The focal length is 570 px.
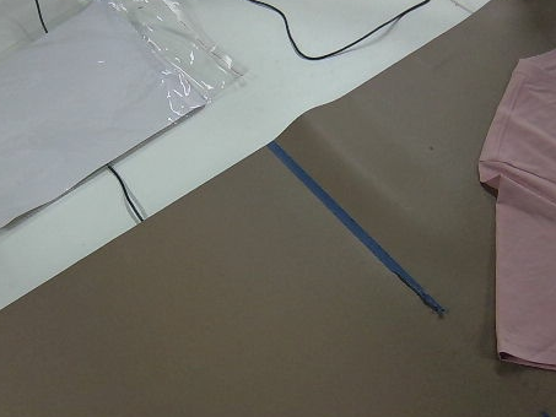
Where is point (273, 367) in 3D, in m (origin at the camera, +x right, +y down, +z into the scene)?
(-0.004, 0.134, 0.475)

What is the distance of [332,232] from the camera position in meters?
0.54

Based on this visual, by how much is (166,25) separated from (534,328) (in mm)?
695

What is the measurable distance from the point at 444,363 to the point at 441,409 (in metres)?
0.04

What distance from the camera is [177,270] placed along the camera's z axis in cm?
53.7

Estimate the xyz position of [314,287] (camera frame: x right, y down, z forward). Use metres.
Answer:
(0.033, 0.072, 0.513)

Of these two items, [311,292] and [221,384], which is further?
[311,292]

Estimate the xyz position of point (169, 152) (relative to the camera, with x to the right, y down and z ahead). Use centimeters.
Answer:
(-14.3, -7.4, 75.7)

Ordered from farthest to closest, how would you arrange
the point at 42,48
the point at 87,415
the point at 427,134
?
the point at 42,48, the point at 427,134, the point at 87,415

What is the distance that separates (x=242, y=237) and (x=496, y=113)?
294 millimetres

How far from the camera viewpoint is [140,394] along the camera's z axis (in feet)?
1.55

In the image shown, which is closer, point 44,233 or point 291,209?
point 291,209

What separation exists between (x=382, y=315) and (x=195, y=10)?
63.1 cm

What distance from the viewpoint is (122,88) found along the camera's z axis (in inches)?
32.44

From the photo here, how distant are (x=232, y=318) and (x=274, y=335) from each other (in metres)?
0.04

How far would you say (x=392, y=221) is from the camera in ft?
1.78

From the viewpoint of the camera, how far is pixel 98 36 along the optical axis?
89.2cm

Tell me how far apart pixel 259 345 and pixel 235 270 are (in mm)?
78

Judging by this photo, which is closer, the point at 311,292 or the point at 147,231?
the point at 311,292

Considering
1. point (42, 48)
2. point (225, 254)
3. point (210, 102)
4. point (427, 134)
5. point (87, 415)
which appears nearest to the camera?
point (87, 415)

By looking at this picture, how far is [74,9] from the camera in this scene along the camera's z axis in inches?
37.69

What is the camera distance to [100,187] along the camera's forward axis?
2.412 ft

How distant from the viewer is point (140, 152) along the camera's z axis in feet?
2.50
